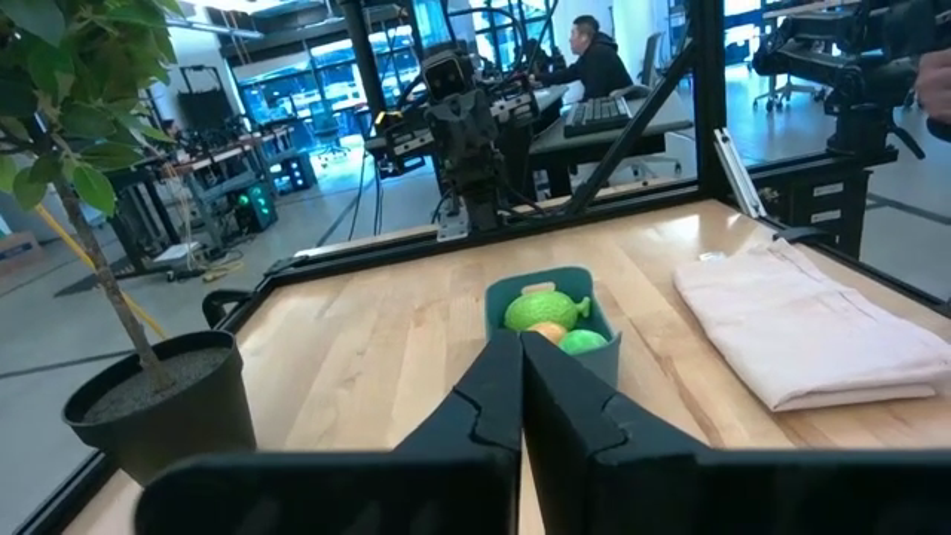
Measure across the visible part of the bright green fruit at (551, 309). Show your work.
Actual size ≈ 7.8 cm
Endpoints: (507, 311), (588, 308)
Size in the image = √((588 - 507)² + (311 - 308)²) = 81 px
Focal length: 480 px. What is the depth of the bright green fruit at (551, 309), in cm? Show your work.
Distance from the camera = focal length · actual size / size in the image = 480 · 7.8 / 81 = 46.2 cm
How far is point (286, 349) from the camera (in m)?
0.579
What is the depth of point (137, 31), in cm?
29.7
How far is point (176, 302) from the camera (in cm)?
324.7
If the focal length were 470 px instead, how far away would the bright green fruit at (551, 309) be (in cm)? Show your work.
Distance from the camera = focal length · actual size / size in the image = 470 · 7.8 / 81 = 45.3 cm
